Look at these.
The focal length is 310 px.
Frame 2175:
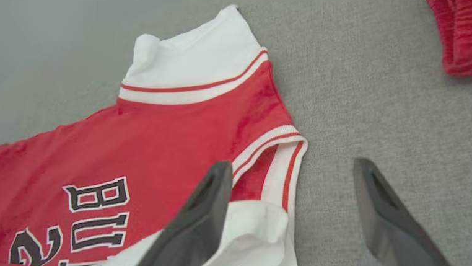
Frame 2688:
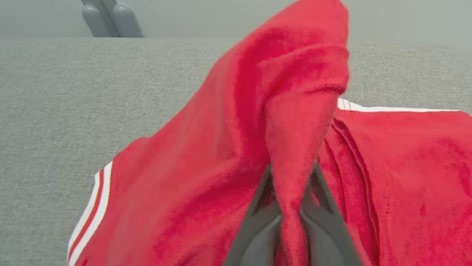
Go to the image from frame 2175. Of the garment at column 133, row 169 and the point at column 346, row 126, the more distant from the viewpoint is the garment at column 133, row 169.
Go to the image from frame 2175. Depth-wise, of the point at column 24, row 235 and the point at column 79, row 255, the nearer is the point at column 79, row 255.
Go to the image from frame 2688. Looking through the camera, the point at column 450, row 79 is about 31.6 cm away.
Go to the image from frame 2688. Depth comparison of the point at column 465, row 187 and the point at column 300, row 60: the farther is the point at column 465, row 187.
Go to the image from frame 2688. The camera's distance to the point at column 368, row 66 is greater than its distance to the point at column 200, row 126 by 20.3 cm.
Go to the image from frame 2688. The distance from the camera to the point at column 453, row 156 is 19.9 cm.
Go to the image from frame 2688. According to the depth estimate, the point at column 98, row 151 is 27.9 cm from the camera.
